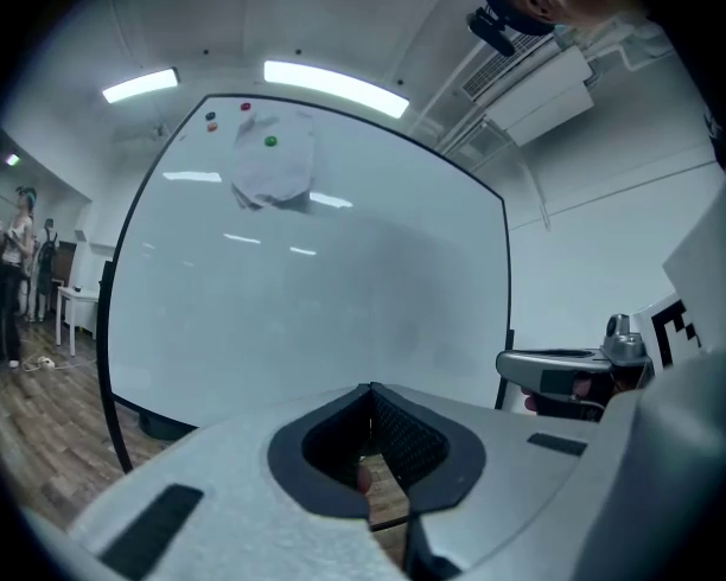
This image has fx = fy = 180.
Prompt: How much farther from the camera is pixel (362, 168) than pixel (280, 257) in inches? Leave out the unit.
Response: 3.1

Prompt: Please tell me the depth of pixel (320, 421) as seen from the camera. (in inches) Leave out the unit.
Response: 2.5

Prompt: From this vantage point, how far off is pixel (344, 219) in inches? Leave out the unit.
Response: 15.4

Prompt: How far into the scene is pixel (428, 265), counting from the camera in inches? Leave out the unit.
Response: 17.8

